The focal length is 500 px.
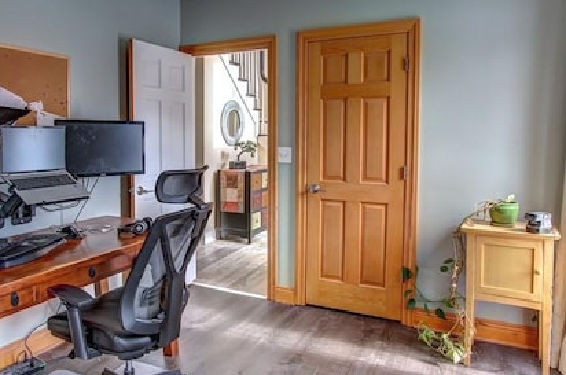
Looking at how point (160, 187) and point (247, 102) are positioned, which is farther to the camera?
point (247, 102)

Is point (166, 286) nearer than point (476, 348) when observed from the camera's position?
Yes

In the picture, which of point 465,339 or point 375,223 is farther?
point 375,223

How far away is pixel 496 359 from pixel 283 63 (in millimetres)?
2420

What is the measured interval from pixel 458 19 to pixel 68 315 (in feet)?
9.33

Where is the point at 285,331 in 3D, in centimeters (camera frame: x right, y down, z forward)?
(1, 97, 332)

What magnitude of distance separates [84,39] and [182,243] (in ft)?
6.11

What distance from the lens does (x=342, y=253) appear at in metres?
3.68

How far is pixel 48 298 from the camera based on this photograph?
6.53ft

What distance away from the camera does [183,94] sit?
405 cm

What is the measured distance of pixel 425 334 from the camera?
316 cm

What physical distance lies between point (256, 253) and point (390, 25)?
2883mm

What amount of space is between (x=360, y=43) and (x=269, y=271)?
1.79 metres

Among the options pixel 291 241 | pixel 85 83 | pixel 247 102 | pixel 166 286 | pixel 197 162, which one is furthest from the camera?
pixel 247 102

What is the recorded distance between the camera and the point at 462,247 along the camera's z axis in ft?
10.7

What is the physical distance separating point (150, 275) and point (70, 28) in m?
1.94

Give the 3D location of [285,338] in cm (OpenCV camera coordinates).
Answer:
(1, 98, 321)

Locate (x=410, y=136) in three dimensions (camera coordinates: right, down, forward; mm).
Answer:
(831, -330, 3431)

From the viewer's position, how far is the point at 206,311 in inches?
144

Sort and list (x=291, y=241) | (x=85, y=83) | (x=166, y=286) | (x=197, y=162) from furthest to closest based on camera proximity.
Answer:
(x=197, y=162)
(x=291, y=241)
(x=85, y=83)
(x=166, y=286)

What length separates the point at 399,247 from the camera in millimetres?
3499

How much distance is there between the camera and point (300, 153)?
3.74 m

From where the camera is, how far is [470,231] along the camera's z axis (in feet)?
9.51
